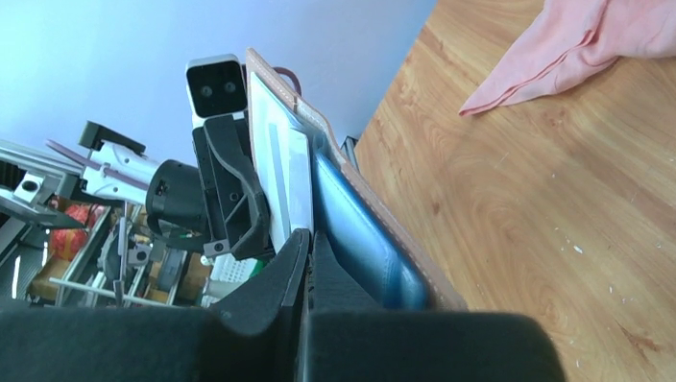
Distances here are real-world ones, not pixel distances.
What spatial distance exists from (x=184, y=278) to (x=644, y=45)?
177.98 inches

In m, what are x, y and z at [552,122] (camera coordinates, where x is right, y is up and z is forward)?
(0.192, 0.062, 0.372)

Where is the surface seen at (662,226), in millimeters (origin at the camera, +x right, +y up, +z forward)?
(202, -22, 261)

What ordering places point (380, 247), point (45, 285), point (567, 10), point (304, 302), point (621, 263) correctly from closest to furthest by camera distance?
point (304, 302) < point (380, 247) < point (621, 263) < point (567, 10) < point (45, 285)

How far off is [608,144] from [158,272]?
452.1 centimetres

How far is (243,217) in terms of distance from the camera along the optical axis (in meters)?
0.260

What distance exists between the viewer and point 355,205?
0.120 meters

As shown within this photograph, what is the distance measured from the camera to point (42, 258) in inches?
167.69

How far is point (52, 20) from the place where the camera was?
0.693 meters

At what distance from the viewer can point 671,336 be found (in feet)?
0.783

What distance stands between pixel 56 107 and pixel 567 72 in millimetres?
856

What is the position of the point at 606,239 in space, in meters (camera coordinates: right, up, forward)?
(0.187, -0.034, 0.292)

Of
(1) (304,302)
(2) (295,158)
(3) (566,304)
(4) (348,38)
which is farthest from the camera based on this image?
(4) (348,38)

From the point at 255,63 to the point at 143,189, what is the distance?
31.8 centimetres

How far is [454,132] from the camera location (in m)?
0.515

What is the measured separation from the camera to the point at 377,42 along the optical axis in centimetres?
76.8

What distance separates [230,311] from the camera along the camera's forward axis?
7.4 cm

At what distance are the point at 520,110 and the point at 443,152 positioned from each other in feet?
0.413

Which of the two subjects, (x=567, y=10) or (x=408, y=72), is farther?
(x=408, y=72)

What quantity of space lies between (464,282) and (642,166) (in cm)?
18.5

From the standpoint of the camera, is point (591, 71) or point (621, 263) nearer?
point (621, 263)

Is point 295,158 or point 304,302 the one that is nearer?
point 304,302

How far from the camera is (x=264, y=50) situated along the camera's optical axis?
76.0cm
